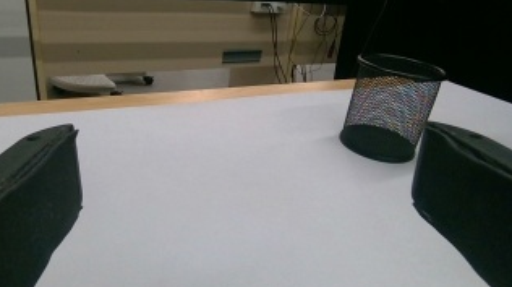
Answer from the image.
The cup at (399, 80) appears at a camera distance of 340 mm.
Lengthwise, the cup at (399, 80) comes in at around 123 mm.
